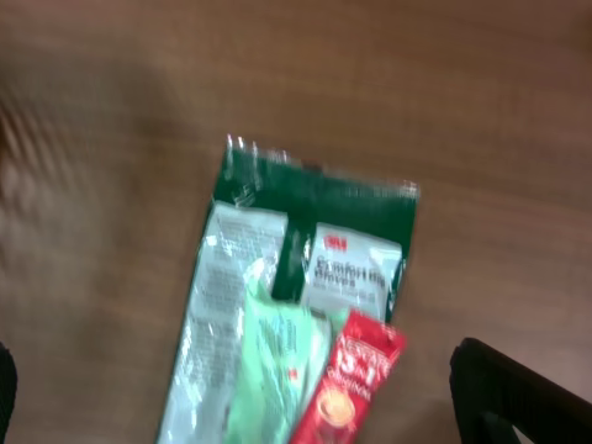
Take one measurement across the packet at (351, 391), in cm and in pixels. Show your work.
Real span ≈ 2.7 cm
Opposite edges: (323, 376), (370, 401)
Span in pixels = √((370 - 323)² + (401 - 376)²) = 53 px
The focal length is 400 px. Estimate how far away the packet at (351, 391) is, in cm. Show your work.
Distance from the camera = focal length · real span / span in pixels = 400 · 2.7 / 53 = 20.4 cm
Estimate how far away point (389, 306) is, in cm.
26.6
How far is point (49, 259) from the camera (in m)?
0.275
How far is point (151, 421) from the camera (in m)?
0.255
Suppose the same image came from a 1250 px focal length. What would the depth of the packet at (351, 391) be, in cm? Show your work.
Distance from the camera = focal length · real span / span in pixels = 1250 · 2.7 / 53 = 63.7 cm
